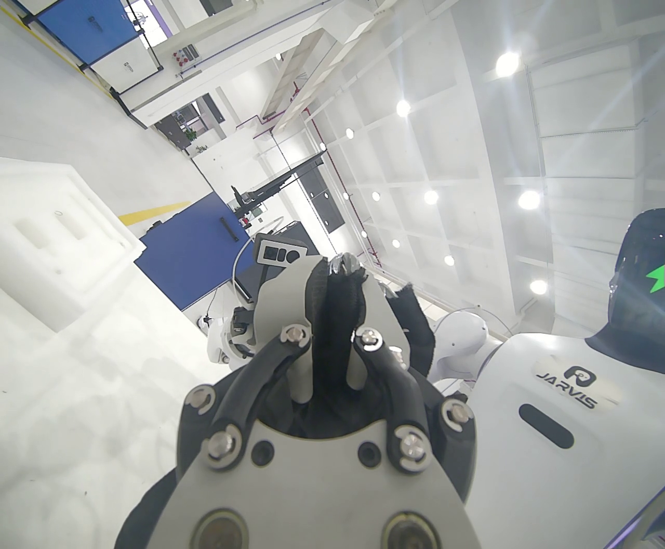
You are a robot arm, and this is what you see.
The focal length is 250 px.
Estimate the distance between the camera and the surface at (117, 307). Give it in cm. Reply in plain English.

I'd estimate 40 centimetres.

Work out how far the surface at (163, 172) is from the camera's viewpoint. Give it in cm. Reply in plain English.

Roughly 389 centimetres.

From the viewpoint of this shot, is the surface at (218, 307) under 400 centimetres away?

yes

